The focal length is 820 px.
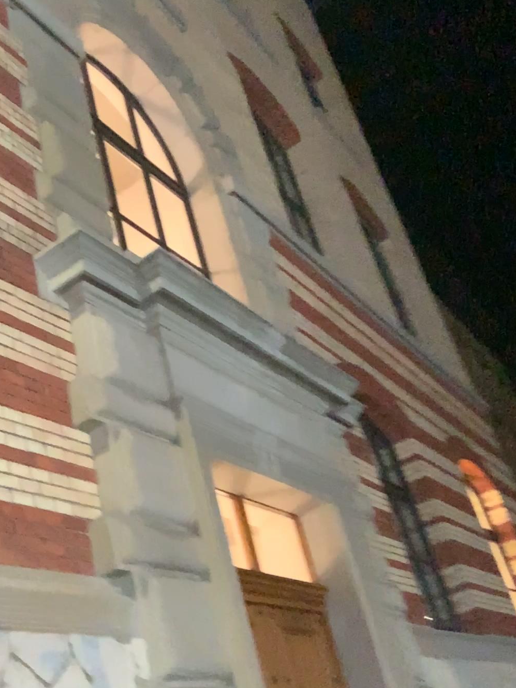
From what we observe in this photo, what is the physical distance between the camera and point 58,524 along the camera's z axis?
370cm

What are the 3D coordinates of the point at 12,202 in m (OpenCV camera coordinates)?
(-1.41, -0.81, 4.68)

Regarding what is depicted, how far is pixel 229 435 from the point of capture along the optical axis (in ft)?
16.0

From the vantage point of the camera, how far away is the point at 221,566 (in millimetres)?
4331

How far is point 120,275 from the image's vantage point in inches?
189

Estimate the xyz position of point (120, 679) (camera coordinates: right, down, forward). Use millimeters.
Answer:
(-567, 1389, 3369)

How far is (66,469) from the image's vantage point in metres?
3.91

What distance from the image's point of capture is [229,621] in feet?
13.5

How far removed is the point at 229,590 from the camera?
4.25 metres

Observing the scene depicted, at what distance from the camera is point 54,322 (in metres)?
4.41

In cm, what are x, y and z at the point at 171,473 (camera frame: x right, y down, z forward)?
(-46, 69, 436)

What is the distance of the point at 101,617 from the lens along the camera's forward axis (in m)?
3.49
